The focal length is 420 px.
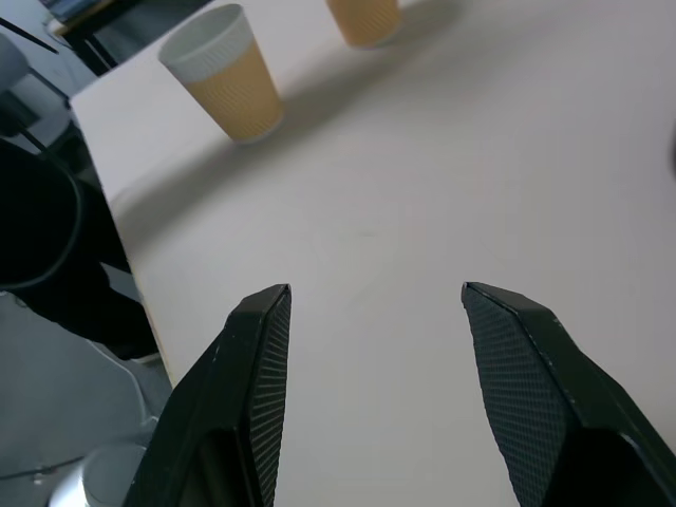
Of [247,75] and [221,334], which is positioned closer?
[221,334]

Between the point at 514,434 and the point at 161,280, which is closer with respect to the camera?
the point at 514,434

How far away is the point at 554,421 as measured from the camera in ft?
0.207

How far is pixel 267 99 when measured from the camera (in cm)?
33.8

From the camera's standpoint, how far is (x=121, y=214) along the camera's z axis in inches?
14.81

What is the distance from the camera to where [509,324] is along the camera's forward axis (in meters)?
0.078

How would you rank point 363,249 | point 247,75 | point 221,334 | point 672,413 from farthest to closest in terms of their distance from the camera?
point 247,75
point 363,249
point 672,413
point 221,334

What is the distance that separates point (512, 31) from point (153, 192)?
1.085 feet

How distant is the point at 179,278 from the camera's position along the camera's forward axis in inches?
12.06

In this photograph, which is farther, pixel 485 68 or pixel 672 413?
pixel 485 68

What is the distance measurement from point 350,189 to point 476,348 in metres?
0.205

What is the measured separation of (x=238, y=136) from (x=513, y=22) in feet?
0.789

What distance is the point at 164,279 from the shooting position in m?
0.311

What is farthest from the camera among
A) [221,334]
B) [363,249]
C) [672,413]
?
[363,249]

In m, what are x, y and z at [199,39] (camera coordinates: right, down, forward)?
(-0.108, -0.174, 0.333)

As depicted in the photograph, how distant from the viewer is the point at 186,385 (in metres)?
0.066

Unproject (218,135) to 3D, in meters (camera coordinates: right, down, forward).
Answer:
(-0.108, -0.112, 0.390)

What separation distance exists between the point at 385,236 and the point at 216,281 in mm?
122

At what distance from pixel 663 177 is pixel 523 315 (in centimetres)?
19.5

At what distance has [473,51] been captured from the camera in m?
0.323

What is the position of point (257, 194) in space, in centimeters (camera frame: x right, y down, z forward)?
(-5.9, -4.7, 32.4)

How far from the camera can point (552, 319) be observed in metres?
0.075

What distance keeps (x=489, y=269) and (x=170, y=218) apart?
258 millimetres
